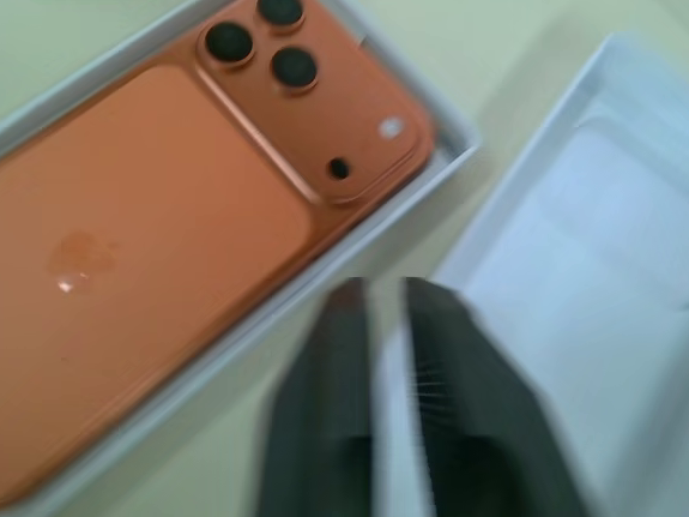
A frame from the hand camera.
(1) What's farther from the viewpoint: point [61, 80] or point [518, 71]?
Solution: point [518, 71]
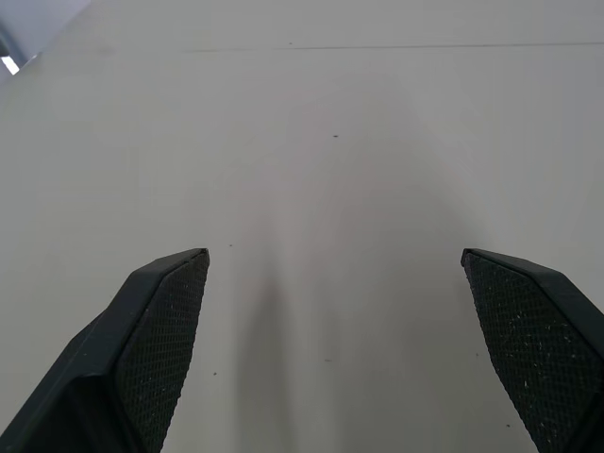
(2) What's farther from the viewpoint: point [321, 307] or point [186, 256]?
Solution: point [321, 307]
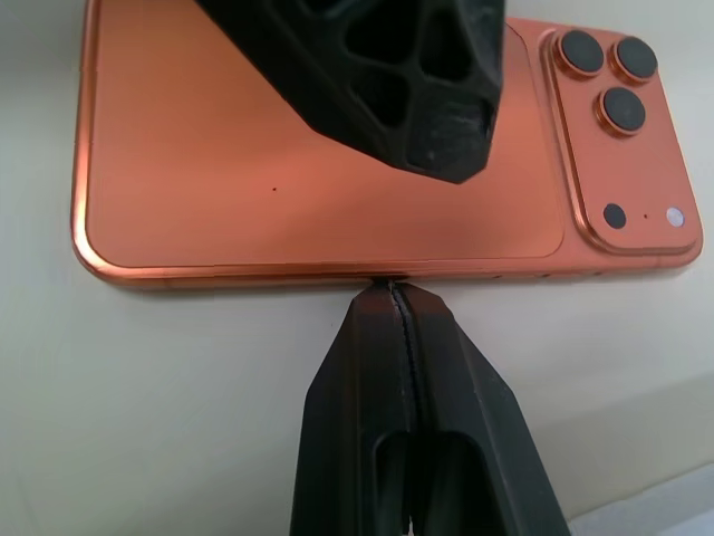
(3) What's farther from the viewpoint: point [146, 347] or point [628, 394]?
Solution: point [628, 394]
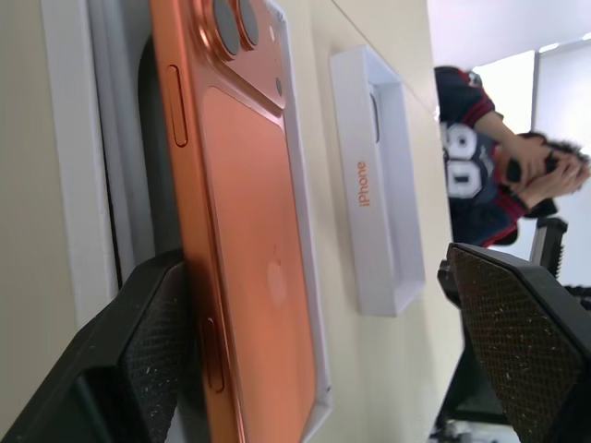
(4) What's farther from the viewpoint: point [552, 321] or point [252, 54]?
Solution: point [252, 54]
